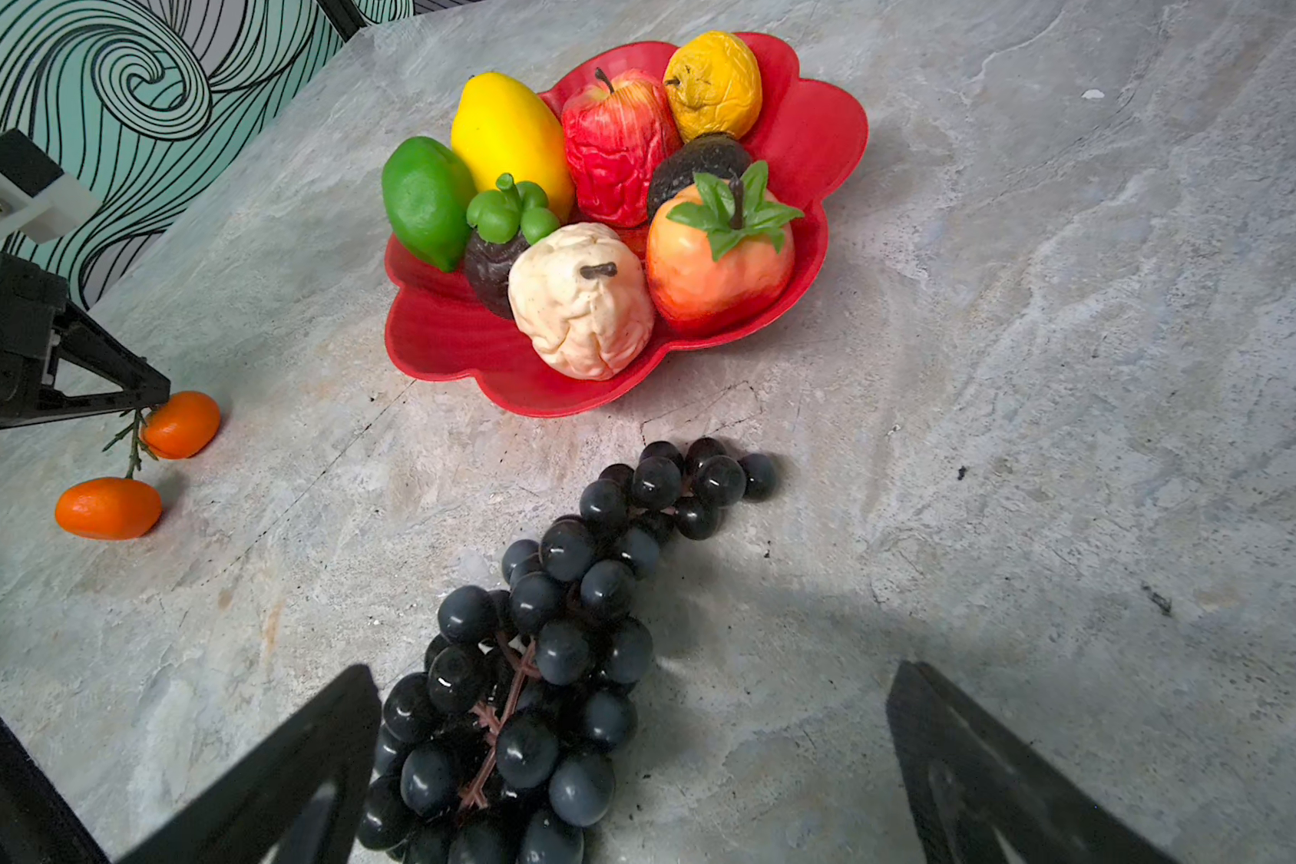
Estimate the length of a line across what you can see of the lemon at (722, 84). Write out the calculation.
Real span ≈ 4.9 cm
Edge pixels: (665, 89), (760, 82)
Span in the image = √((760 - 665)² + (89 - 82)²) = 95 px
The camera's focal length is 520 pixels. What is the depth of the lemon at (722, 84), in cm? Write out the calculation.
Distance from the camera = focal length · real span / span in the image = 520 · 4.9 / 95 = 26.8 cm
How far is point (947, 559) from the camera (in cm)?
17.8
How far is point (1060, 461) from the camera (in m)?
0.18
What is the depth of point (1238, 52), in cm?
24.6
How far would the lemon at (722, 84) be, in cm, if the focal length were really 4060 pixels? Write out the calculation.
Distance from the camera = focal length · real span / span in the image = 4060 · 4.9 / 95 = 209.4 cm
